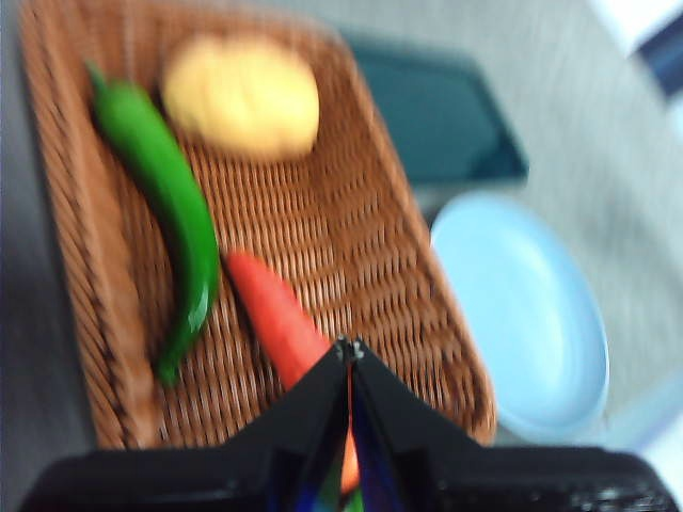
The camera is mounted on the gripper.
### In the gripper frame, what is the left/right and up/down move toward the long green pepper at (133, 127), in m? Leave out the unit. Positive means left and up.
(0.112, 0.046)

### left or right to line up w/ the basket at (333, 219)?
left

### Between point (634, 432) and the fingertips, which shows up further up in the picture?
The fingertips.

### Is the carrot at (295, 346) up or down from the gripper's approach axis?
down

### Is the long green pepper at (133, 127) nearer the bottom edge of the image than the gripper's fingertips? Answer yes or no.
No.

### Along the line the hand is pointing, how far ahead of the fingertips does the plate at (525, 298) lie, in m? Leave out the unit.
0.267

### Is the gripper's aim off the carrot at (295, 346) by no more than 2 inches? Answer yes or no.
No.

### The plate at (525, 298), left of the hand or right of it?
right

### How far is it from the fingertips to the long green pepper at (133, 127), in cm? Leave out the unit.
19.0

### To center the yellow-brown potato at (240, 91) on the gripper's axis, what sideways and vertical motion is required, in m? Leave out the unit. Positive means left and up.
(0.060, 0.063)

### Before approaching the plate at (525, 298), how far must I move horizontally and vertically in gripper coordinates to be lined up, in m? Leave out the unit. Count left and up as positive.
(-0.152, -0.109)

